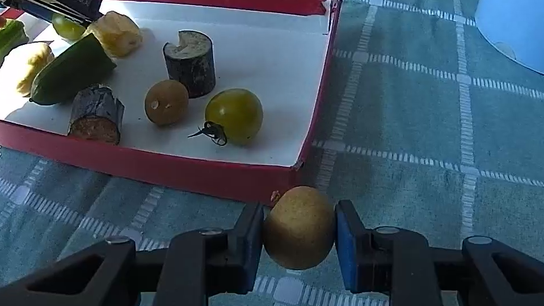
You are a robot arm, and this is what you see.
Question: Right or left: which direction should I push the round brown fruit @ (167,99) to widen its gap from the photo's centre line?
Answer: Left

Question: Where should a robot be, left or right of the round brown fruit @ (167,99), to push it away from the side edge of the picture it's nearest?
Answer: Left

